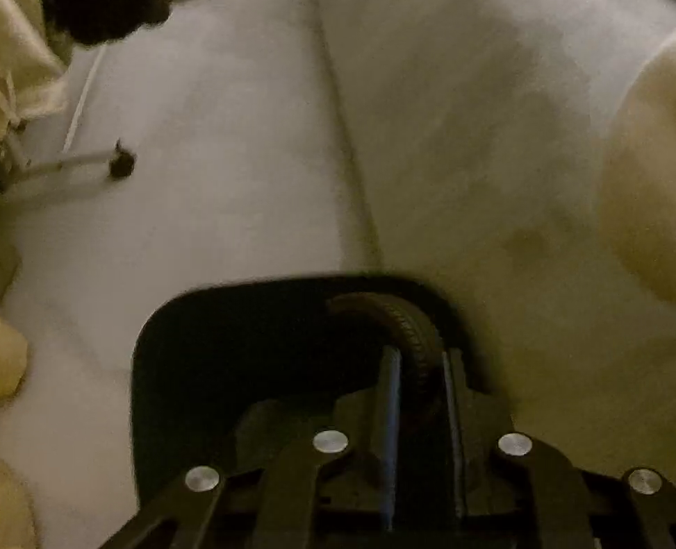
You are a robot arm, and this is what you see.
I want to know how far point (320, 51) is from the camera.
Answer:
Depth: 83.4 cm.
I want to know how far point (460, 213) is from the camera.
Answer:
Depth: 29.2 cm.
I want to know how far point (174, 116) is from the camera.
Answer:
Depth: 71.5 cm.
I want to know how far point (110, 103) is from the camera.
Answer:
Depth: 72.5 cm.
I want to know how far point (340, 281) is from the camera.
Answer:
Depth: 28.1 cm.
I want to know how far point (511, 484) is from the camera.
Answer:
Depth: 6.9 cm.
